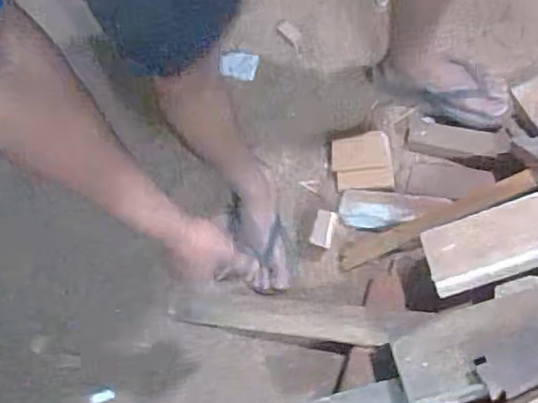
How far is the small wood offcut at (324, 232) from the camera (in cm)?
108.4
